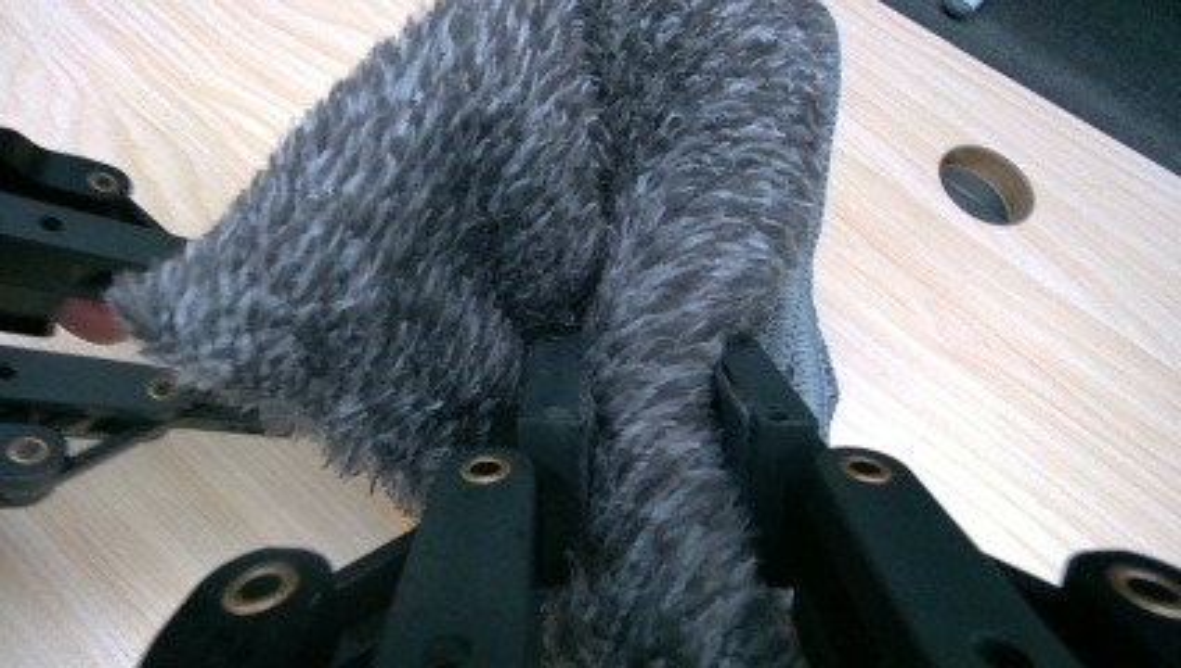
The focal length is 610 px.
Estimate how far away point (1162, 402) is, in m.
0.26
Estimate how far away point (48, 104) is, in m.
0.26
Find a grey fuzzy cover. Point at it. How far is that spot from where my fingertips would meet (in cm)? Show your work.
Where the fingertips would meet: at (636, 380), depth ~ 11.2 cm
Grey fuzzy cover: at (552, 173), depth ~ 10.0 cm
Ahead = object depth - fingertip depth = 10.0 - 11.2 = -1.2 cm
Right of the fingertips ~ -1.5 cm
Down from the fingertips ~ -3.5 cm
Total distance = sqrt(ahead**2 + right**2 + down**2) = sqrt((-1.2)**2 + (-1.5)**2 + (-3.5)**2) = 4.0 cm
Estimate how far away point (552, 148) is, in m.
0.10
